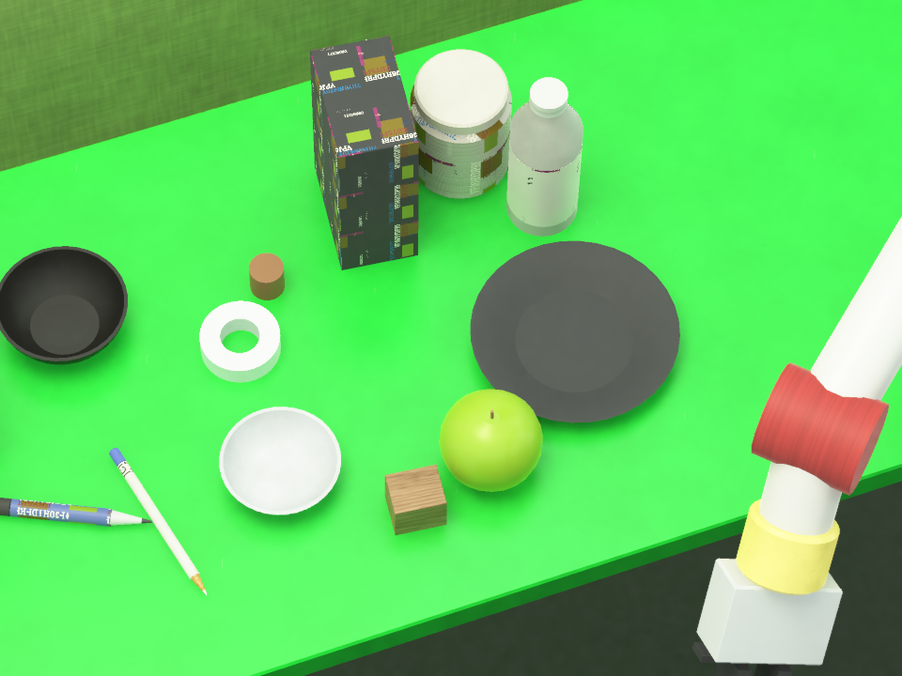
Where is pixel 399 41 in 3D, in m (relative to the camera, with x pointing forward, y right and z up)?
(3.356, -0.048, 0.280)

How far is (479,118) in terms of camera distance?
285.1cm

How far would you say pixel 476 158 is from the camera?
2.886 m

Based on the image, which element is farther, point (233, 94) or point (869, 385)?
point (233, 94)

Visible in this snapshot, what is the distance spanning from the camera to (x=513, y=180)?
287.8 cm

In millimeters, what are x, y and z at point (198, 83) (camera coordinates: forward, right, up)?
(3296, -234, 236)

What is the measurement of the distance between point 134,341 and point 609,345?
0.383 metres

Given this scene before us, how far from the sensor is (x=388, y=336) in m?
2.877

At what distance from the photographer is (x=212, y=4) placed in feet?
10.490

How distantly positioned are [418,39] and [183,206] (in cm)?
49.9

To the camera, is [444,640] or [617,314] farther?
[444,640]

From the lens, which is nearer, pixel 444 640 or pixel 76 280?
pixel 76 280

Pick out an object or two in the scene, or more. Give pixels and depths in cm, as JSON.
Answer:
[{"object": "marker", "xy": [66, 513], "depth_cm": 278.0}, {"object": "bowl", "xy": [62, 304], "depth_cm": 288.4}]

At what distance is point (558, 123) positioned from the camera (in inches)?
110.54

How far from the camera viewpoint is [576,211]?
9.629ft

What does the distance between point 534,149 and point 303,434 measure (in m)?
0.290

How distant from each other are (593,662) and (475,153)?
84.8 cm

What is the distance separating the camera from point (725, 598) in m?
2.479
